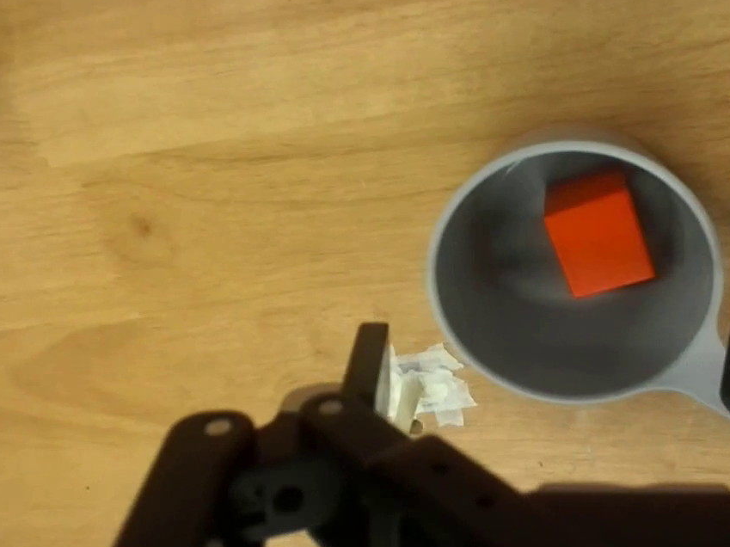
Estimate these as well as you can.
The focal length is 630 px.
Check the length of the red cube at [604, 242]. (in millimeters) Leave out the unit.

40

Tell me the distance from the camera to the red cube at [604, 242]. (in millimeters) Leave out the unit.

205

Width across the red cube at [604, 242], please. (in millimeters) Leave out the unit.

28

